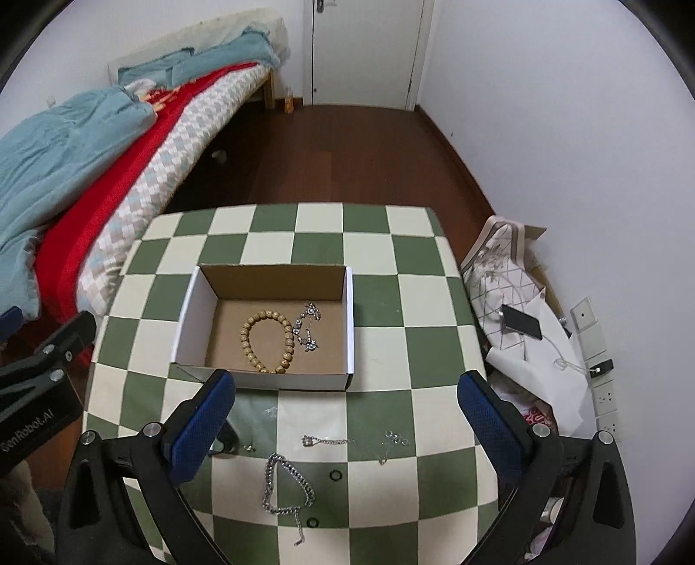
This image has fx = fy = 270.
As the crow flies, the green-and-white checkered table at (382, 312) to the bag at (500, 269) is 0.569 m.
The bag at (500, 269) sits 0.714 m from the camera.
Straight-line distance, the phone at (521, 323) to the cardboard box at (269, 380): 0.669 m.
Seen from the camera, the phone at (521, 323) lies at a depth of 0.619 m.
